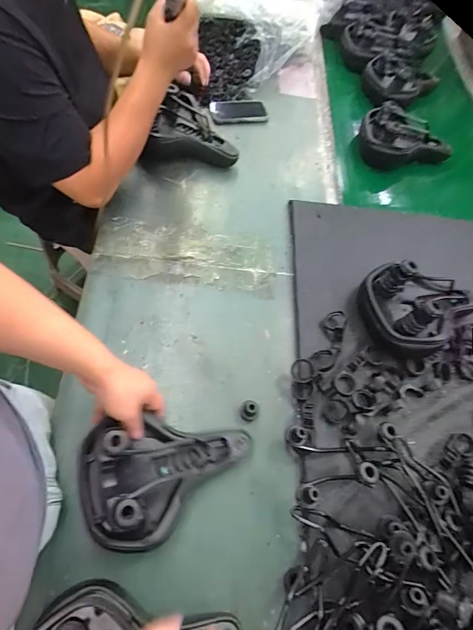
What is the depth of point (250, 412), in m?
0.62
